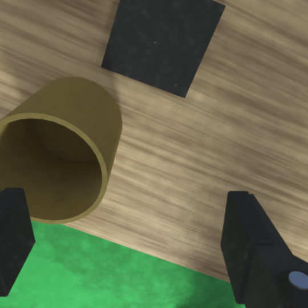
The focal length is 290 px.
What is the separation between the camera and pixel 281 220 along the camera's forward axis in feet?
0.911

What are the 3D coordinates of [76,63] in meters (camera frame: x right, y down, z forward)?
(-0.056, -0.066, 0.212)

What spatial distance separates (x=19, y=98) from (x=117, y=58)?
0.085 m

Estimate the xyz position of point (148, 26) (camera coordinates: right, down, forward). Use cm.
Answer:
(-0.4, -8.4, 19.5)

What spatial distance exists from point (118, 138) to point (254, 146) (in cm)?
11.2

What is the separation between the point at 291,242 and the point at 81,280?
223 millimetres

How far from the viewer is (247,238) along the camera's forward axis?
0.080 meters

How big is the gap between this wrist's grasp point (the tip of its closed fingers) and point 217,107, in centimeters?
14.6

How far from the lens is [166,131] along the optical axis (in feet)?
0.776

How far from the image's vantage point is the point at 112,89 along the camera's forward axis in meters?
0.221

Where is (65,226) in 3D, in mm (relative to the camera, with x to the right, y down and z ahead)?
(-87, 71, 287)

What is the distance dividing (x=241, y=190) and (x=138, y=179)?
90 mm

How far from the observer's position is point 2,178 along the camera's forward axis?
0.180m

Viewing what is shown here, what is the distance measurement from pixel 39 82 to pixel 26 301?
0.882 feet

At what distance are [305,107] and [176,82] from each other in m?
0.099

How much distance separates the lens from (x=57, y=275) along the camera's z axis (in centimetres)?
32.1

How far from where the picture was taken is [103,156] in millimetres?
161

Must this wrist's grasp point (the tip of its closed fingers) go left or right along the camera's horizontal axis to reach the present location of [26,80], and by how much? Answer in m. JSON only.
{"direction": "left", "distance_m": 0.086}

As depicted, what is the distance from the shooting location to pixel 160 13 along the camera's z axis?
0.191 m

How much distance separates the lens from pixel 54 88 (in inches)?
7.43
